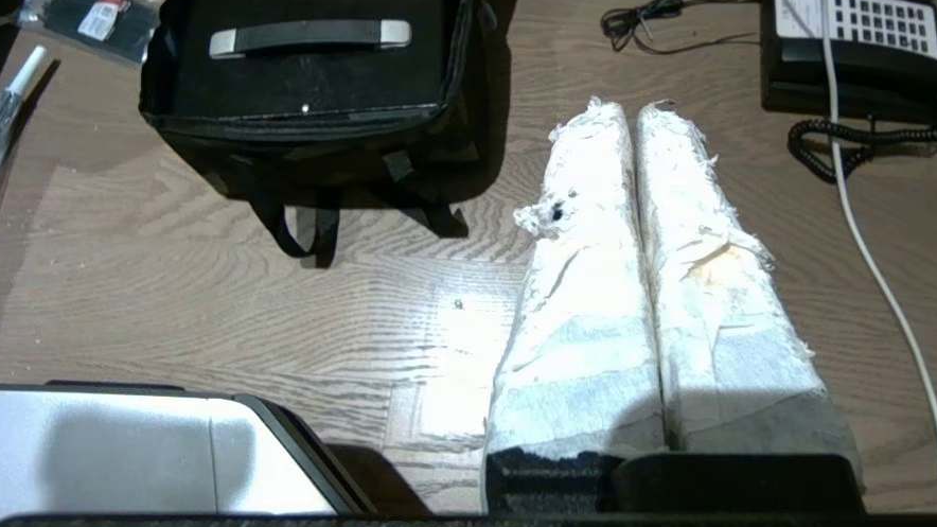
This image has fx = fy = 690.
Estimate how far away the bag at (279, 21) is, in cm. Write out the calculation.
Real span ≈ 32.2 cm
Opposite edges: (159, 26), (481, 15)
Span in pixels = √((481 − 159)² + (26 − 15)²) = 322 px
Depth = focal length × real span ÷ span in pixels = 690 × 32.2 ÷ 322 = 69.0 cm
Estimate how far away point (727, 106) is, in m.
0.834
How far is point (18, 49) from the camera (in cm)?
85.0
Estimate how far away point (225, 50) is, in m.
0.677
